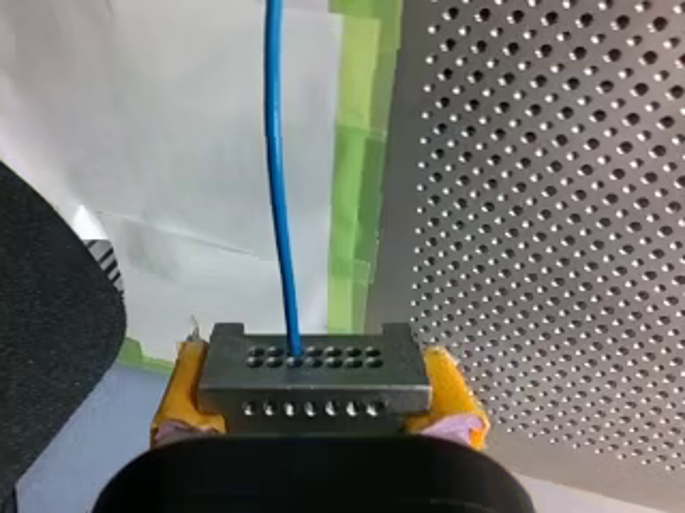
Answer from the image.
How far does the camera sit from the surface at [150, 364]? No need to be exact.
79 cm.

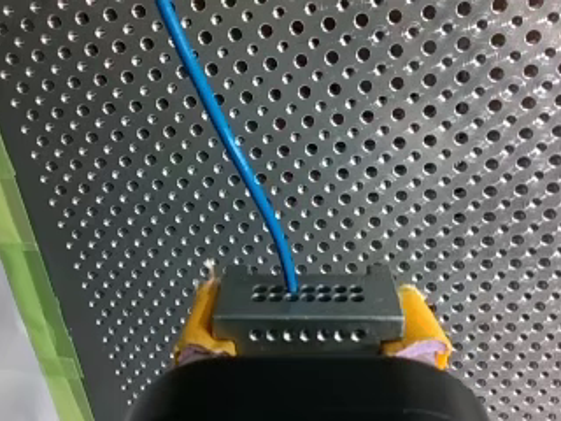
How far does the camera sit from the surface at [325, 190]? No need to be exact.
38 cm.

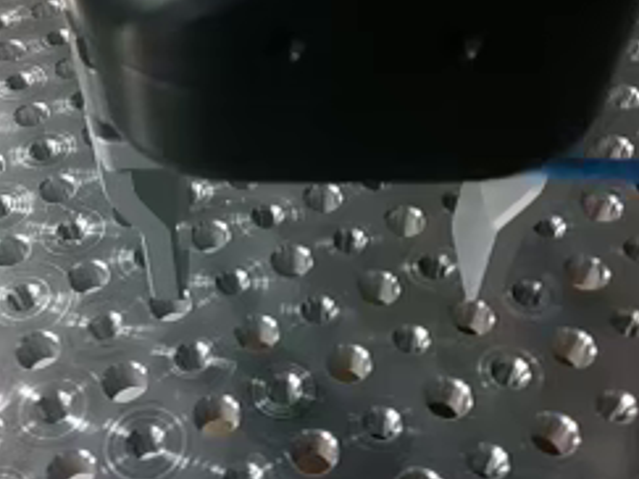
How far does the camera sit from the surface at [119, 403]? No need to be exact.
15 cm.

